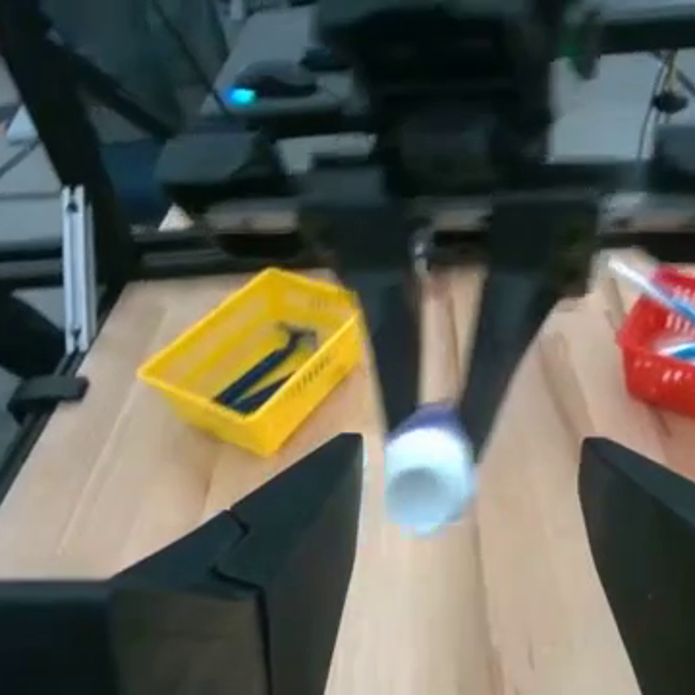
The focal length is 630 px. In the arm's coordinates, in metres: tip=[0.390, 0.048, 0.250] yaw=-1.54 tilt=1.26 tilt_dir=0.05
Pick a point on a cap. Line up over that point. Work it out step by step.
Cap: at (427, 473)
Spot straight below the gripper: below the image
Error right in the image ≈ -0.011 m
Error up in the image ≈ 0.008 m
Image right, in the arm's axes = (cos(yaw), sin(yaw)) = (cos(-1.54), sin(-1.54)) = (0.031, -1.000)
Image up, in the arm's axes = (-sin(yaw), cos(yaw)) = (1.000, 0.031)
Move = error right × image right + error up × image up = -0.011 × (0.031, -1.000) + 0.008 × (1.000, 0.031) = (0.008, 0.011) m
Goal = tip + move = (0.390, 0.048) + (0.008, 0.011) = (0.398, 0.059) m
Length of the move = √(0.008² + 0.011²) = 0.014 m
Lined up before moving (within 0.02 m)? 0.014 < 0.02, so yes
